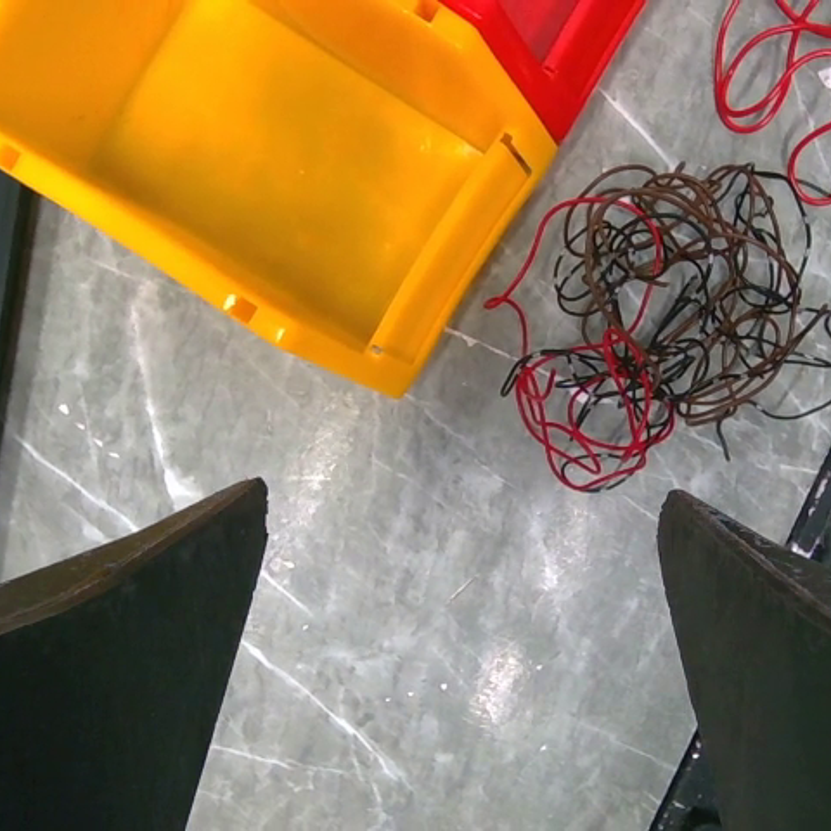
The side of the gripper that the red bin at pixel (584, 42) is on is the right.
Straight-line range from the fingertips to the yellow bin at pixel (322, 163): 20 cm.
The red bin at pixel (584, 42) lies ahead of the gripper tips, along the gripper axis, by 19 cm.
